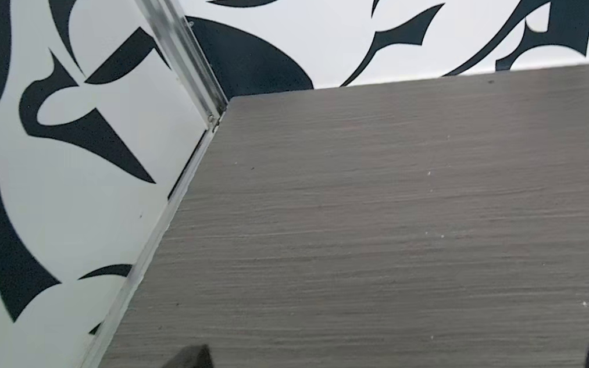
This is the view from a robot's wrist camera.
pixel 93,233 vs pixel 302,243 closest: Pixel 302,243.
camera-nearest of pixel 134,49 and pixel 451,132: Pixel 451,132.
pixel 451,132 → pixel 269,285 length: 242mm.
distance camera to pixel 334,195: 412mm.
